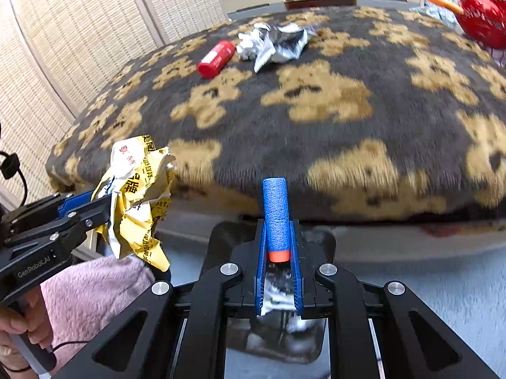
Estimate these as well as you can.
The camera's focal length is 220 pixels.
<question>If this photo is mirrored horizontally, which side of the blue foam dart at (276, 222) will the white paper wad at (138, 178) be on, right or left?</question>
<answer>right</answer>
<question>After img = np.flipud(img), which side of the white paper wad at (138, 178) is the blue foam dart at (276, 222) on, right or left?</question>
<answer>right</answer>
